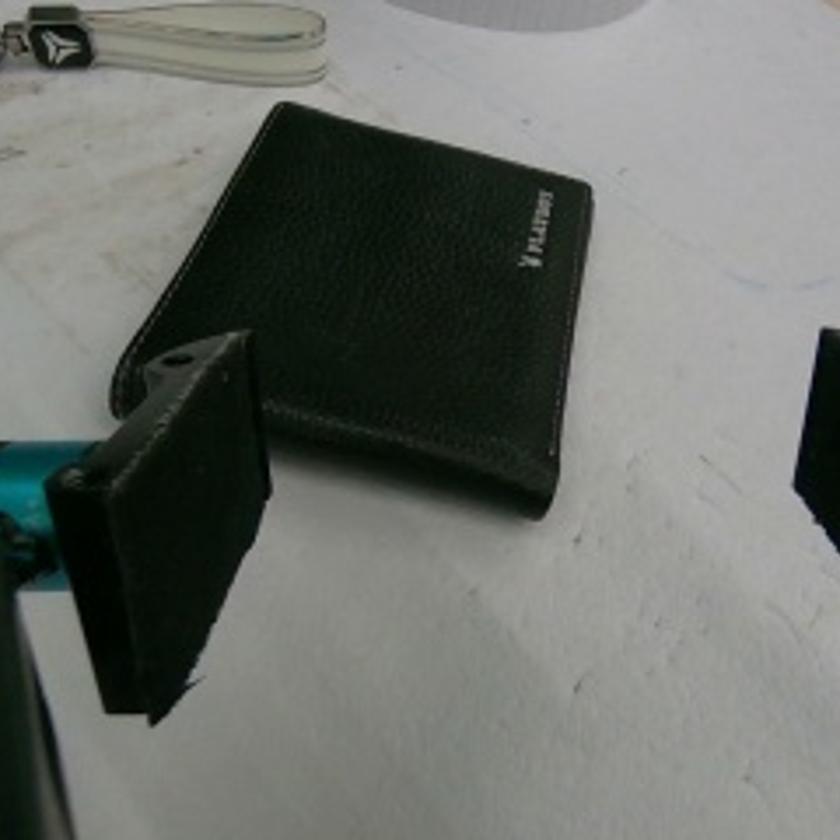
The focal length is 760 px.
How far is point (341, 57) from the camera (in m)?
0.262
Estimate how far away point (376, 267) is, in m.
0.189
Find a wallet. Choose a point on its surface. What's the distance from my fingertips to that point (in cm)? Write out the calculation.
Where the fingertips would meet: at (531, 477), depth ~ 11.2 cm
Wallet: at (386, 292), depth ~ 18.5 cm
Forward = object depth - fingertip depth = 18.5 - 11.2 = 7.3 cm
Right of the fingertips ~ -2.9 cm
Down from the fingertips ~ -4.0 cm
Total distance = sqrt(forward**2 + right**2 + down**2) = sqrt(7.3**2 + (-2.9)**2 + (-4.0)**2) = 8.8 cm
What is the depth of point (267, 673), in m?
0.144
